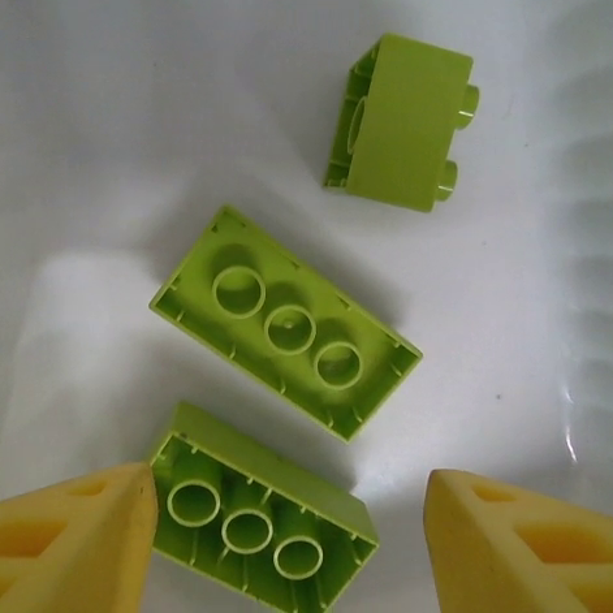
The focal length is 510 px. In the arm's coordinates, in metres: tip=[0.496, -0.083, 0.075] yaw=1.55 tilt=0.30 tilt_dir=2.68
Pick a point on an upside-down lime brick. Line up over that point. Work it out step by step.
Upside-down lime brick: pixel (259, 516)
Spot straight below the gripper: (267, 392)
Gap right in the image ≈ -0.003 m
Gap up in the image ≈ -0.025 m
Image right, in the arm's axes = (cos(yaw), sin(yaw)) = (cos(1.55), sin(1.55)) = (0.021, 1.000)
Image up, in the arm's axes = (-sin(yaw), cos(yaw)) = (-1.000, 0.021)
Move = gap right × image right + gap up × image up = -0.003 × (0.021, 1.000) + (-0.025) × (-1.000, 0.021) = (0.025, -0.004) m
Target = tip + move = (0.496, -0.083) + (0.025, -0.004) = (0.521, -0.087) m
Length of the move = √(0.025² + (-0.004)²) = 0.025 m
Lined up before the move (within 0.02 m)? 0.025 ≥ 0.02, so no
